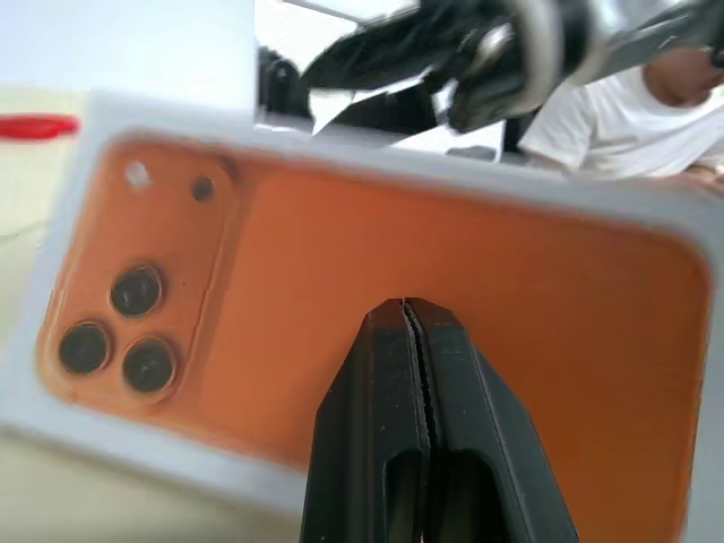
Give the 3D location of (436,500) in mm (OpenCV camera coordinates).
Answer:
(10, 31, 60)

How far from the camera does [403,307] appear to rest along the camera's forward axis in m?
0.086

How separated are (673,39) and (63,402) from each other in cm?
32.5

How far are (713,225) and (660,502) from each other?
0.059m

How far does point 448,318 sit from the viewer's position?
0.262 ft

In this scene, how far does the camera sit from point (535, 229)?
10.2 centimetres

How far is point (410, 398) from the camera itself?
0.202 feet

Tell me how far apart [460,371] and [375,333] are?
0.051 feet

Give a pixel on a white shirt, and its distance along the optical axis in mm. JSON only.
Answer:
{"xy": [611, 112], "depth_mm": 937}

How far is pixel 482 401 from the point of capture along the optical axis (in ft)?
0.209

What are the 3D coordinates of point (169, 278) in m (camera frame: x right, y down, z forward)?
(-0.051, 0.001, 0.117)

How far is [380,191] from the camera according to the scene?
111mm

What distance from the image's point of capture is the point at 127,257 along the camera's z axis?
0.120m

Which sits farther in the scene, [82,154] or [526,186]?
[82,154]

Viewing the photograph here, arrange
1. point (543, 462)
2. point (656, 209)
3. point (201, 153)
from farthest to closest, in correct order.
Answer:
point (201, 153) > point (656, 209) > point (543, 462)

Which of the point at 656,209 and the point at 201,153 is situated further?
the point at 201,153

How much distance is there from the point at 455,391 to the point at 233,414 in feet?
0.213

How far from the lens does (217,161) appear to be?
0.119 metres
